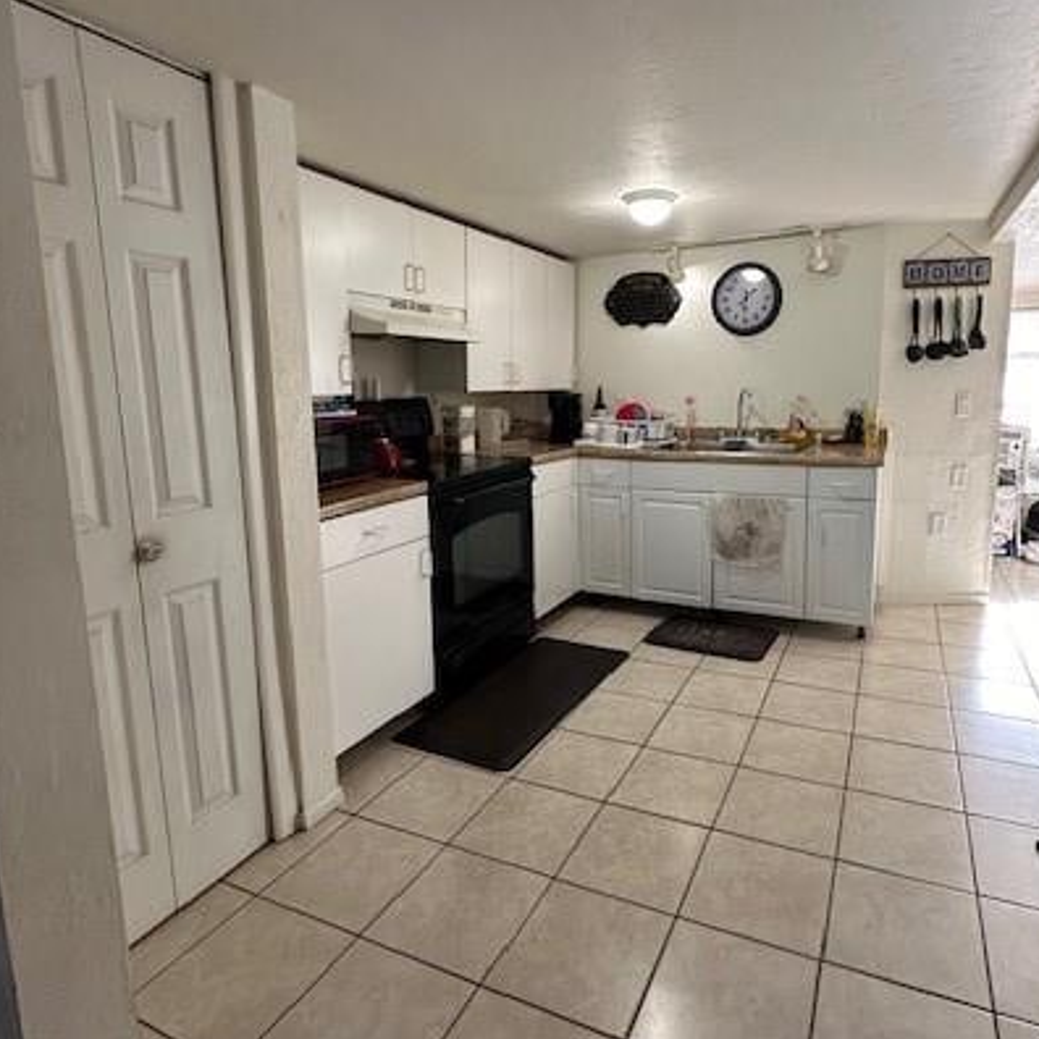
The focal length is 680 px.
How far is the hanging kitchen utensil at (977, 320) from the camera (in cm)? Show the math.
Edges: (977, 292), (981, 351)
Real span ~ 29.5 cm
Apparent span = sqrt((981 - 977)**2 + (351 - 292)**2) = 59 px
Depth = focal length * real span / apparent span = 680 * 29.5 / 59 = 340.0 cm
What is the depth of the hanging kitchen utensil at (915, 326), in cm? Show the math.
Edges: (914, 295), (914, 364)
Real span ~ 36.0 cm
Apparent span = 364 - 295 = 69 px
Depth = focal length * real span / apparent span = 680 * 36.0 / 69 = 354.8 cm
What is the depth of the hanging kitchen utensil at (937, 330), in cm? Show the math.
Edges: (936, 295), (936, 362)
Real span ~ 34.2 cm
Apparent span = 362 - 295 = 67 px
Depth = focal length * real span / apparent span = 680 * 34.2 / 67 = 347.1 cm
